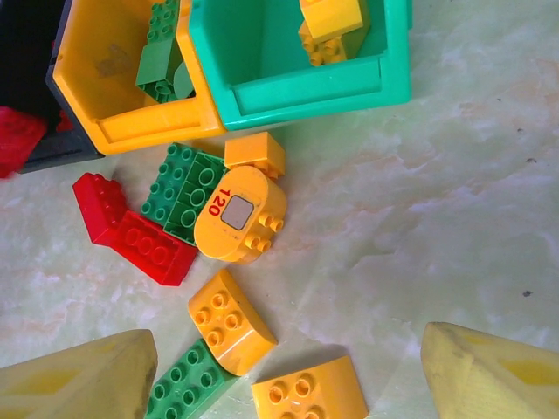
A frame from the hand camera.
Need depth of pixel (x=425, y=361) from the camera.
90 millimetres
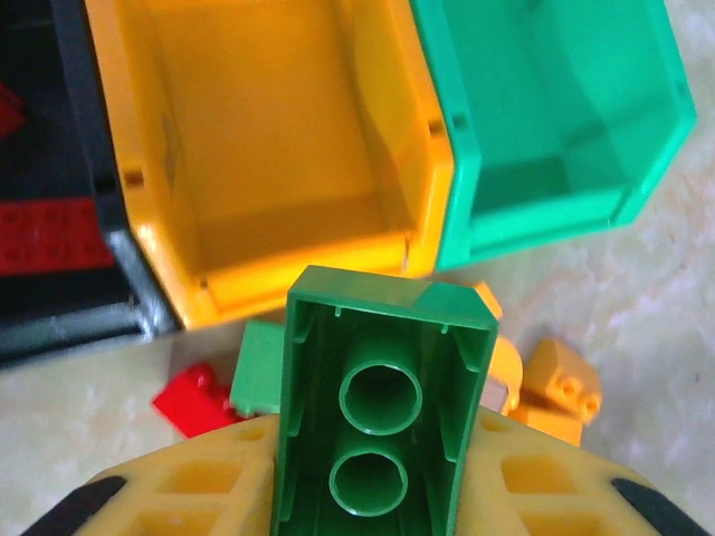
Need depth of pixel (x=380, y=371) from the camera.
85 millimetres
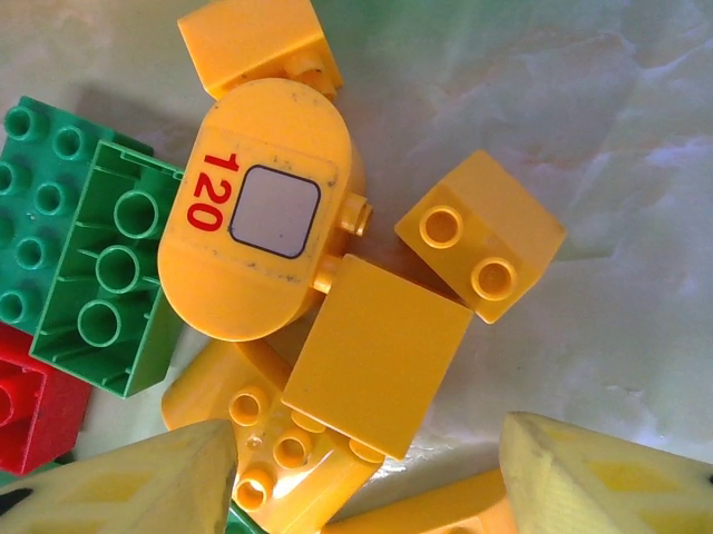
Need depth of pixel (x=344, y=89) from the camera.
130 millimetres
